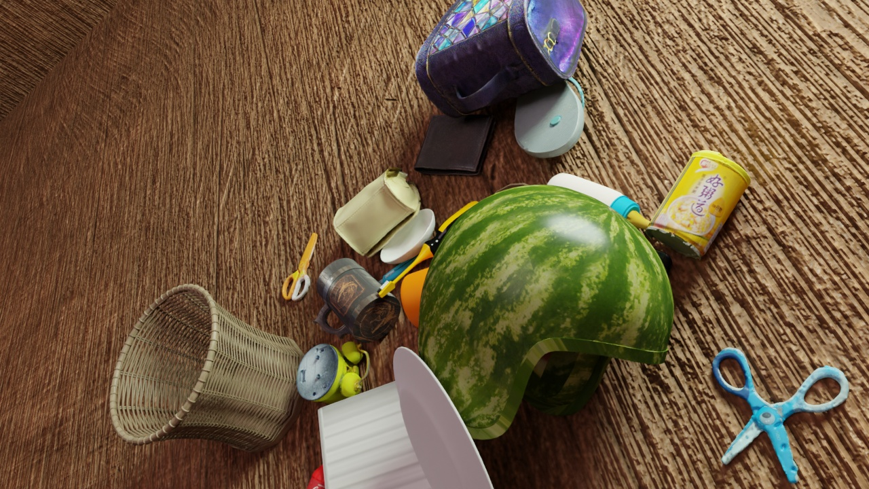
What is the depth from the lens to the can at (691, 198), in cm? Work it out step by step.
Edge pixels: (728, 158), (671, 248)
Physical span across the view ≈ 11.5 cm
Span in the image = √((728 - 671)² + (248 - 158)²) = 107 px
Focal length ≈ 620 px
Depth = focal length · physical span / span in the image = 620 · 11.5 / 107 = 66.6 cm
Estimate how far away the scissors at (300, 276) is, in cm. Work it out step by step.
Edge pixels: (317, 234), (282, 295)
Physical span across the view ≈ 12.1 cm
Span in the image = √((317 - 282)² + (295 - 234)²) = 70 px
Depth = focal length · physical span / span in the image = 620 · 12.1 / 70 = 107.2 cm
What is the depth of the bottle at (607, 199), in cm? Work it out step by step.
Edge pixels: (554, 175), (650, 223)
Physical span across the view ≈ 13.0 cm
Span in the image = √((650 - 554)² + (223 - 175)²) = 107 px
Depth = focal length · physical span / span in the image = 620 · 13.0 / 107 = 75.3 cm
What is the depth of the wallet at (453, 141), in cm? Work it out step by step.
Edge pixels: (415, 169), (492, 117)
Physical span across the view ≈ 14.4 cm
Span in the image = √((492 - 415)² + (169 - 117)²) = 93 px
Depth = focal length · physical span / span in the image = 620 · 14.4 / 93 = 96.0 cm
